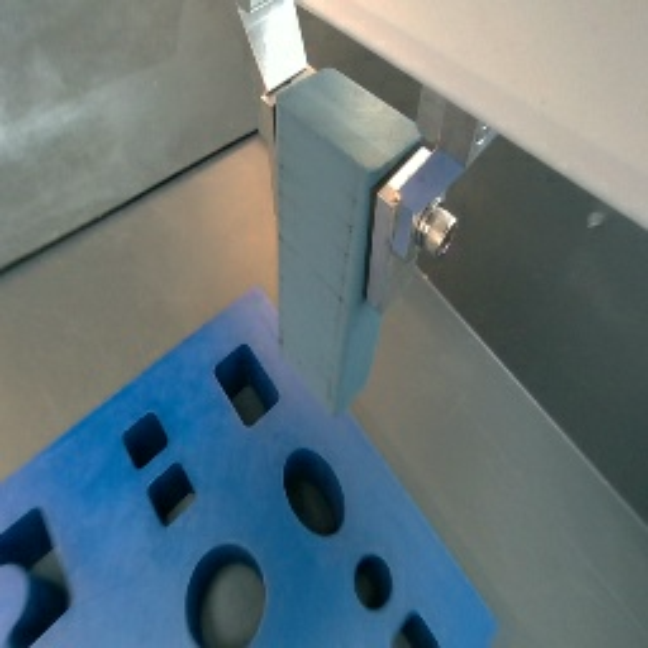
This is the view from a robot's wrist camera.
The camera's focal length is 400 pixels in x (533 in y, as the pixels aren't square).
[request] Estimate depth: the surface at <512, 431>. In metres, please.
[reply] roughly 0.324 m
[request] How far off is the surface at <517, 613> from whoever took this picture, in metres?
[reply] roughly 0.266 m
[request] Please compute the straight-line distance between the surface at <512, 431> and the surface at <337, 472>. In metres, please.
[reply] roughly 0.167 m
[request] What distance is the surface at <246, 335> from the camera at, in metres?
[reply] roughly 0.284 m
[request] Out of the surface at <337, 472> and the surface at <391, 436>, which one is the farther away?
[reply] the surface at <391, 436>
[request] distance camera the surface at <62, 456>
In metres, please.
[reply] roughly 0.237 m
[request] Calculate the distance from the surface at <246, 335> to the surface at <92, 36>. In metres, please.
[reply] roughly 0.272 m
